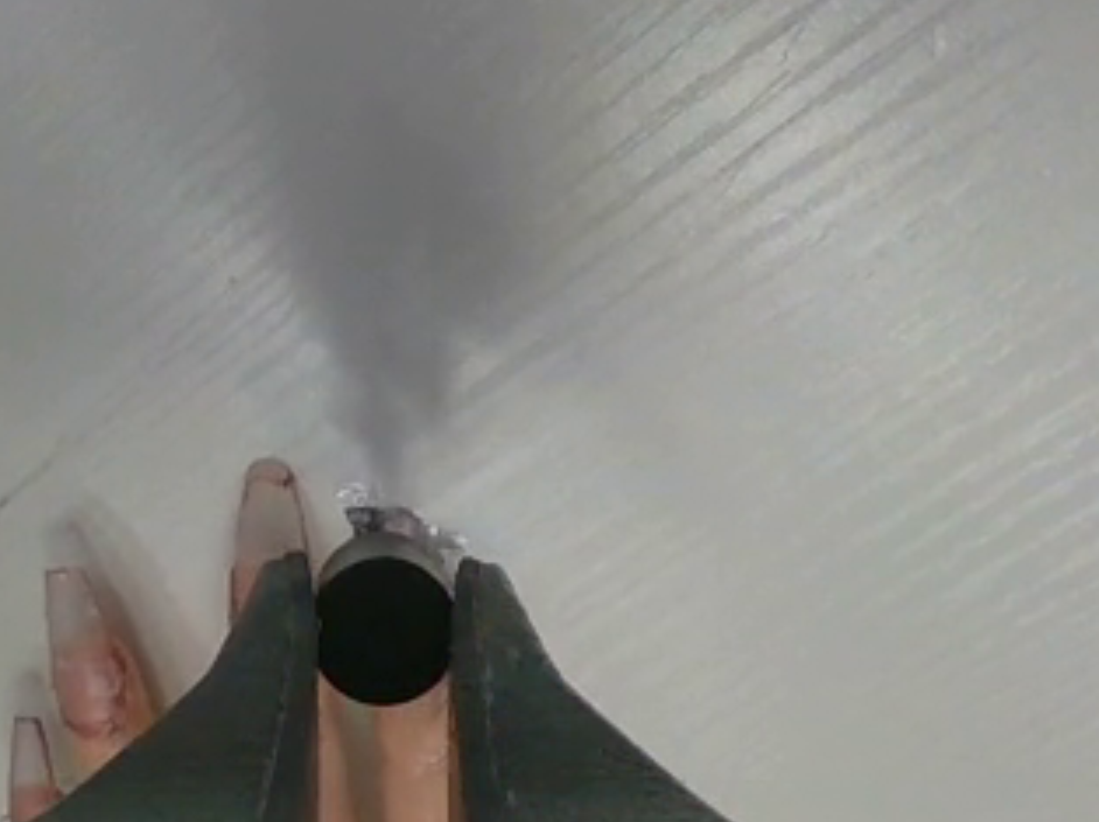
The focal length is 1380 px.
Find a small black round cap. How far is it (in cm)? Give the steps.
Location: (383, 610)
Endpoints: (383, 557), (383, 704)
Size in the image = 704 - 557 = 147 px
Real size ≈ 1.5 cm
Distance = focal length * real size / size in the image = 1380 * 1.5 / 147 = 14.1 cm
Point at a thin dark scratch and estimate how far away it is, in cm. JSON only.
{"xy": [40, 470], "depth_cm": 17.6}
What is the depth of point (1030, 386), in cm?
16.4
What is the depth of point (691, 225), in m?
0.155
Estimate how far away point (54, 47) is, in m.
0.147
